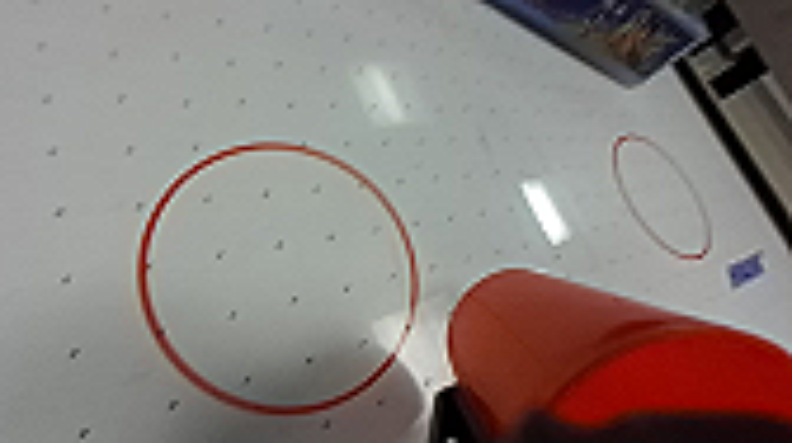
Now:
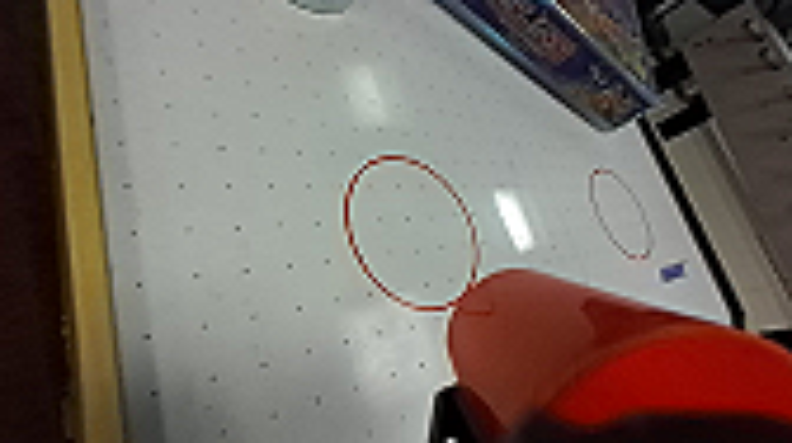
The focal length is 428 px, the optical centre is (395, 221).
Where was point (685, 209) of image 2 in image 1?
[757, 183]
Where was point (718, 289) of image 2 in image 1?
out of view
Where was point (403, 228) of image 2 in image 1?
[270, 258]
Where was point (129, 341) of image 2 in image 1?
out of view
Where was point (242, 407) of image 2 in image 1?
out of view
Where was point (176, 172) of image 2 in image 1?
out of view
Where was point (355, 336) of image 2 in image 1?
out of view
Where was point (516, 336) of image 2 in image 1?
on the gripper
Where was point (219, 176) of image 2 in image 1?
out of view
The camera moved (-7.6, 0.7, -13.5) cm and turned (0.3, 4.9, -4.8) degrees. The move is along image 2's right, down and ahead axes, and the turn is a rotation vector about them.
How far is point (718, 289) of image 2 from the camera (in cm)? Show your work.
In image 1: out of view, so can't triangulate
Estimated depth ≈ 63.6 cm
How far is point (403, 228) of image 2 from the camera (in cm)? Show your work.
In image 1: (270, 258)
Lens distortion: small
Without the rotation = (270, 258) rotated by (-0.3, -4.9, 4.8) degrees = (226, 249)
Disparity in x = 226 − 403 = -177 px
Pixels from centre = 226 − 395 = -169 px
Depth = (focal length × move right − pixels from centre × move ahead) ÷ disparity = (428 × (-7.6) − (-169) × (-13.5)) ÷ (-177) = (-3252.8 − 2281.5) ÷ (-177) = -5534.3 ÷ (-177) = 31.3 cm
